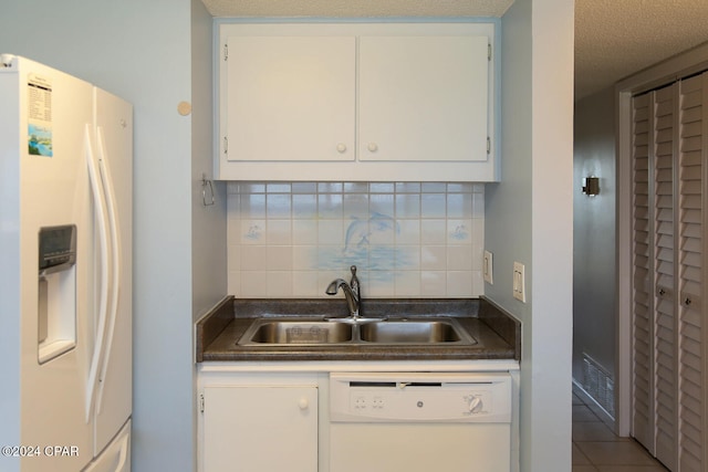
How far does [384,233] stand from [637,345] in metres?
1.86

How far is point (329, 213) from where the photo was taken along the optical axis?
100 inches

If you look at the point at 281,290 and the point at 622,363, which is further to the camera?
the point at 622,363

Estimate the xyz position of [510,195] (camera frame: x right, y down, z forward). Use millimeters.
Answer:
(583, -153, 2111)

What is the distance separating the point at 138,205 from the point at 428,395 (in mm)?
1183

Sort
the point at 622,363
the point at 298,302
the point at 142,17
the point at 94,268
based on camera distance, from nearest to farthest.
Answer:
the point at 94,268 → the point at 142,17 → the point at 298,302 → the point at 622,363

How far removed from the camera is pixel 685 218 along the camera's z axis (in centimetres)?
285

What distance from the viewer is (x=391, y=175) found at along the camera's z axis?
7.26 feet

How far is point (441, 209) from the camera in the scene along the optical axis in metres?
2.56

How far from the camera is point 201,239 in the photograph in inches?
82.1

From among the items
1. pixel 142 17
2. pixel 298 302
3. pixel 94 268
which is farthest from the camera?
pixel 298 302

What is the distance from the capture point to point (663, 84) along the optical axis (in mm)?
3041

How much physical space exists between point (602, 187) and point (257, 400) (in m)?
2.79

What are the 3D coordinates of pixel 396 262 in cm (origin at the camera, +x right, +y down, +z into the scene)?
(19, 12, 256)

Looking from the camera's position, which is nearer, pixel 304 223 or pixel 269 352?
pixel 269 352

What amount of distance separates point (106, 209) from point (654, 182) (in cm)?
281

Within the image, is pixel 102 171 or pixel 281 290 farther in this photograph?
pixel 281 290

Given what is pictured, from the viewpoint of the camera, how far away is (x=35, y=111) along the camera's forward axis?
130cm

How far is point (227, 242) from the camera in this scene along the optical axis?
2.54 m

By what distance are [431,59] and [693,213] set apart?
5.25 feet

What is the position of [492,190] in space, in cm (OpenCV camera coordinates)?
(58, -19, 238)

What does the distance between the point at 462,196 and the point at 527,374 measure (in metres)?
0.91

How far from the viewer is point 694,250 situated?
2.78 m
